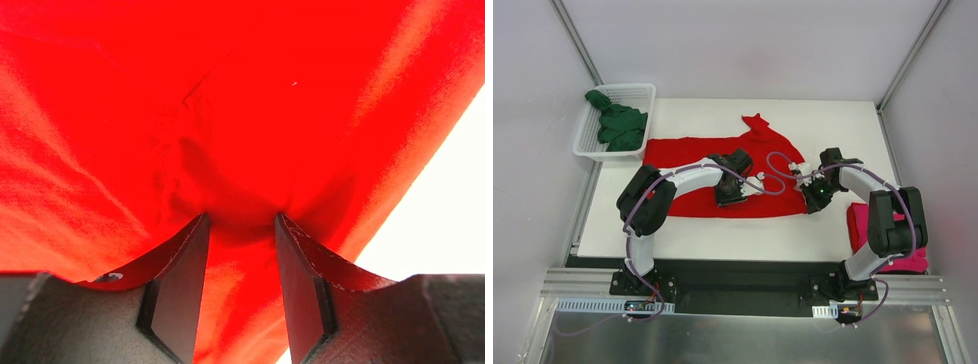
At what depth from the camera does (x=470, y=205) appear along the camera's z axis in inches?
5.20

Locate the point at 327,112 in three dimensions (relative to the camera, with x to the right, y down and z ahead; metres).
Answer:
(0.033, -0.028, 0.111)

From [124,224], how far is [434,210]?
0.159 meters

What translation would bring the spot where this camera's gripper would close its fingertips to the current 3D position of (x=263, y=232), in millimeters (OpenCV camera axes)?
(14, 7, 4)

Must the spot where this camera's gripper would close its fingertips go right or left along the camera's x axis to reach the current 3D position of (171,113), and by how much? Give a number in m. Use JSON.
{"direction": "left", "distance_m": 0.028}

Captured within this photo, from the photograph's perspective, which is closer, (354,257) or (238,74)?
(238,74)

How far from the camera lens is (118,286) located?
0.204ft

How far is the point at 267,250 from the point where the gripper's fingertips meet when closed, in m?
0.025

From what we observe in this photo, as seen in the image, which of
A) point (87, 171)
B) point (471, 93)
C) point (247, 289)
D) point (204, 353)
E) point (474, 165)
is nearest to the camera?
point (471, 93)

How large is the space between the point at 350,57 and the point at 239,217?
86mm

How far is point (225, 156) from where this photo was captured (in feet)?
0.425

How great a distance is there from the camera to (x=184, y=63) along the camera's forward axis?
0.110 m

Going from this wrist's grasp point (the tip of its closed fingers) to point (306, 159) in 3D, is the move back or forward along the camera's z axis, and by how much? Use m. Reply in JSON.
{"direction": "back", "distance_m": 0.026}

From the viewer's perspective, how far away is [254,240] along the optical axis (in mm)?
156

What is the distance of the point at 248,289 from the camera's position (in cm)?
17.6

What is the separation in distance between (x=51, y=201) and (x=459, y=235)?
8.67 inches

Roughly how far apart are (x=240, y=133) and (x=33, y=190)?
12.6cm

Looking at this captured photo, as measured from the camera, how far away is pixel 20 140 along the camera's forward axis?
5.59 inches

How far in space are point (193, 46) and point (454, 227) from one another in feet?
0.478

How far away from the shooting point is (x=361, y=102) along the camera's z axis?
10.6 centimetres

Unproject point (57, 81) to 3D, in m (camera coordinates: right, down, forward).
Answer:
(-0.077, -0.044, 0.122)

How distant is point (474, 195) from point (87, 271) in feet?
0.738

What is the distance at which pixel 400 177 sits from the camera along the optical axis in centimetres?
11.9

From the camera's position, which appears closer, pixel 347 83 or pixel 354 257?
pixel 347 83

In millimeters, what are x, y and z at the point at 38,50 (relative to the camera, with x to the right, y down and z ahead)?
(-80, -53, 115)

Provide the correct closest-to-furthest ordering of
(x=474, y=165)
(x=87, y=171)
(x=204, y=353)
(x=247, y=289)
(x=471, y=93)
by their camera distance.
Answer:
1. (x=471, y=93)
2. (x=474, y=165)
3. (x=87, y=171)
4. (x=247, y=289)
5. (x=204, y=353)
